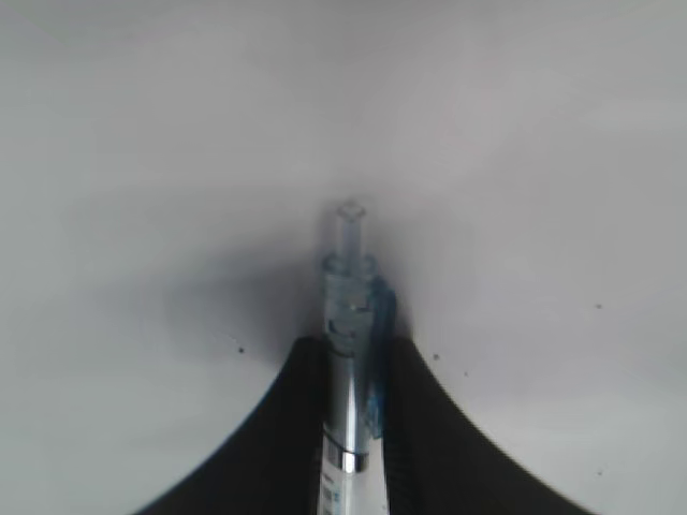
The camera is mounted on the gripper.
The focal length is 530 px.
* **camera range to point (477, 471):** 71 mm
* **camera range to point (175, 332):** 117 mm
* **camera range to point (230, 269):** 109 mm
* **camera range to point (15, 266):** 110 mm
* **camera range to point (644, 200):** 99 mm
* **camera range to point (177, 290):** 112 mm
